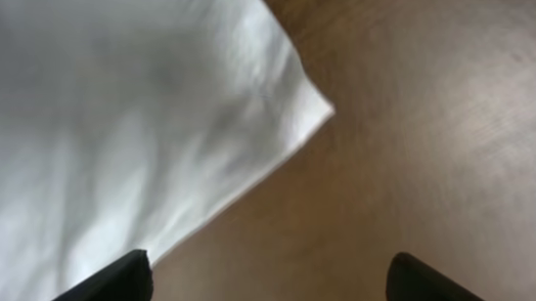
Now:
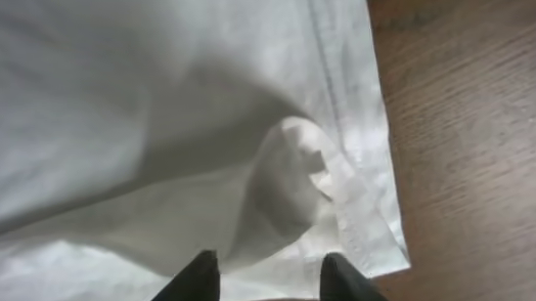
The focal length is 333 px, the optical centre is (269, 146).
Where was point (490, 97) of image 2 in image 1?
[412, 31]
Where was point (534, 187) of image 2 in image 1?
[477, 130]
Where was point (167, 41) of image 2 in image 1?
[53, 3]
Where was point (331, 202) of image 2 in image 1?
moved
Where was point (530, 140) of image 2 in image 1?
[464, 77]
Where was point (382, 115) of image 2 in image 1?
[296, 62]
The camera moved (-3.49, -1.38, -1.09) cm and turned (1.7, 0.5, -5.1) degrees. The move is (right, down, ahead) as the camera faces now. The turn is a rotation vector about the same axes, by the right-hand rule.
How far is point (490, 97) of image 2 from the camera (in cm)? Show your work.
Same point in image 1: (412, 31)
Lens distortion: small
Without the rotation = (412, 31) rotated by (-1.7, -0.5, 5.1) degrees = (416, 55)
Shift in x = 416 − 490 = -74 px
Pixels from centre = 416 − 269 = 147 px
Depth = (focal length × move right − pixels from centre × move ahead) ÷ shift = (333 × (-3.49) − 147 × (-1.09)) ÷ (-74) = (-1162.17 − (-160.23)) ÷ (-74) = -1001.94 ÷ (-74) = 13.5 cm
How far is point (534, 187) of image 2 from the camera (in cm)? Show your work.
Same point in image 1: (477, 130)
Lens distortion: small
Without the rotation = (477, 130) rotated by (-1.7, -0.5, 5.1) degrees = (473, 158)
Shift in x = 473 − 534 = -61 px
Pixels from centre = 473 − 269 = 204 px
Depth = (focal length × move right − pixels from centre × move ahead) ÷ shift = (333 × (-3.49) − 204 × (-1.09)) ÷ (-61) = (-1162.17 − (-222.36)) ÷ (-61) = -939.81 ÷ (-61) = 15.4 cm
